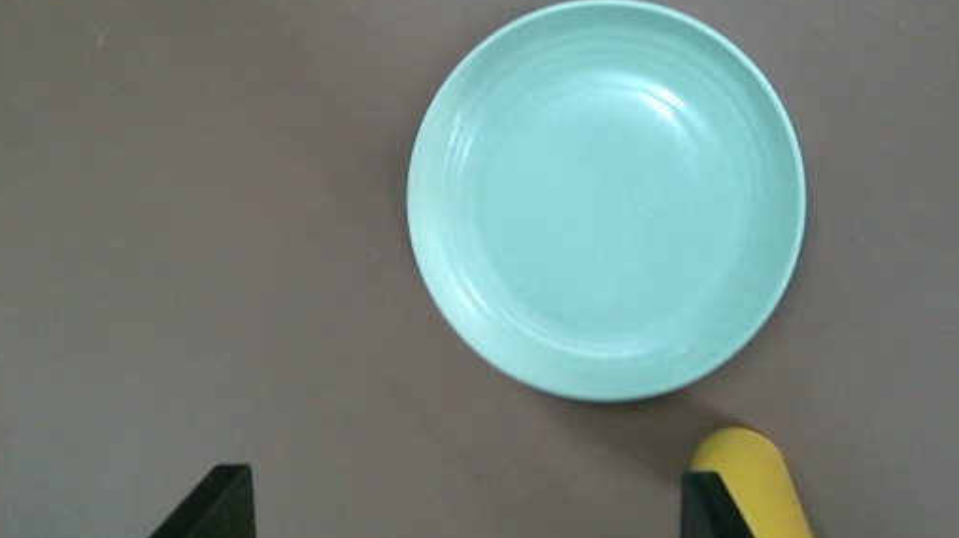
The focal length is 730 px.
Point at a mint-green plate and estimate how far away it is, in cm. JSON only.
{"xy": [606, 197], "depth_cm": 38.0}
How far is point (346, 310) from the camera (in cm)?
42.7
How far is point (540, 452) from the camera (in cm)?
40.3
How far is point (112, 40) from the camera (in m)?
0.455
